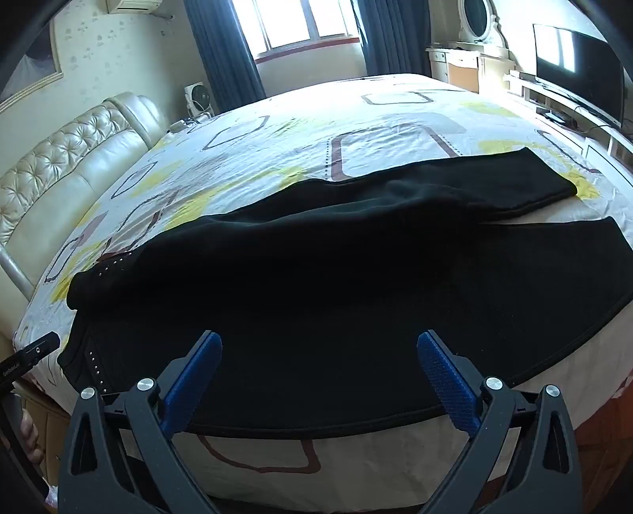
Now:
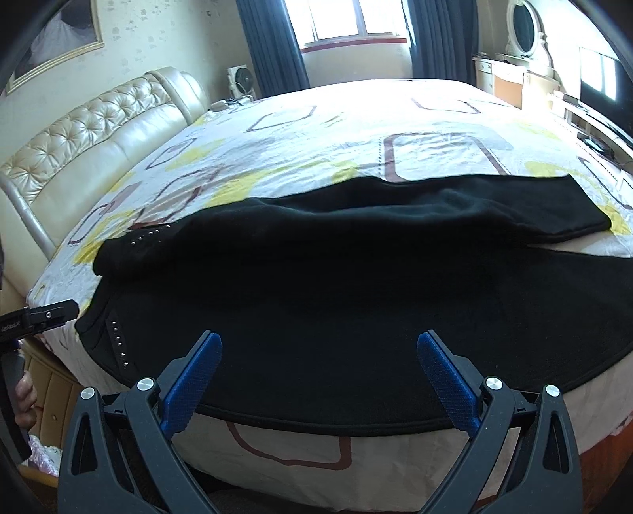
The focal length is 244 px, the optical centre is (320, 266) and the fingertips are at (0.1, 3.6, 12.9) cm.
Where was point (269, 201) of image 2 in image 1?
[219, 218]
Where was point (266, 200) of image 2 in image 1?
[217, 216]
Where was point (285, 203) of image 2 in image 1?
[235, 217]
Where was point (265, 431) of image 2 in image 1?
[237, 441]
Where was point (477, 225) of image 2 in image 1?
[423, 212]
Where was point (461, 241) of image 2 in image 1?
[407, 229]
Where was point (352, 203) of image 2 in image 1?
[296, 208]
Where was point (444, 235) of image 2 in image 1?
[388, 225]
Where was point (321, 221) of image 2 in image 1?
[265, 230]
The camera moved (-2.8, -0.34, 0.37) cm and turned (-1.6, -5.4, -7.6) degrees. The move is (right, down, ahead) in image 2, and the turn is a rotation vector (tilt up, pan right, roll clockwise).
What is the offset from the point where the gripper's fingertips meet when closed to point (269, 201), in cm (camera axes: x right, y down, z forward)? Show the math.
Same point in image 1: (219, 218)
Lens distortion: too large to triangulate
Depth ≈ 31.7 cm
Right of the camera ≈ -7.0 cm
Down from the camera ≈ -8.7 cm
From the fingertips = (right, down, depth) − fingertips = (-7.0, -8.7, 31.7) − (0.1, 3.6, 12.9) = (-7.1, -12.3, 18.8) cm
Between the fingers? no
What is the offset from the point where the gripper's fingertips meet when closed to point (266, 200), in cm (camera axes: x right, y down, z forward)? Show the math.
Same point in image 1: (217, 216)
Lens distortion: too large to triangulate
Depth ≈ 32.2 cm
Right of the camera ≈ -7.5 cm
Down from the camera ≈ -9.1 cm
From the fingertips = (right, down, depth) − fingertips = (-7.5, -9.1, 32.2) − (0.1, 3.6, 12.9) = (-7.6, -12.7, 19.3) cm
Between the fingers? no
